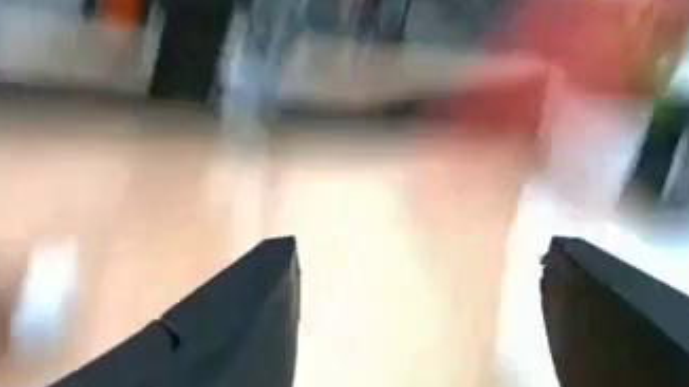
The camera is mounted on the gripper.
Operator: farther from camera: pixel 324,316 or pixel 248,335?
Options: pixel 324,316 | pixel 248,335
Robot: pixel 324,316
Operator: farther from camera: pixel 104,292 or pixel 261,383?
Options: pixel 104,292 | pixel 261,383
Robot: pixel 104,292
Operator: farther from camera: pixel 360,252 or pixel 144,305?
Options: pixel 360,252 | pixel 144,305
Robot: pixel 360,252
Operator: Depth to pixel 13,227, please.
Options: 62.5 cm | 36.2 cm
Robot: 36.2 cm
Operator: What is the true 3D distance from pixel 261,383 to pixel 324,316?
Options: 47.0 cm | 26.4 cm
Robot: 26.4 cm
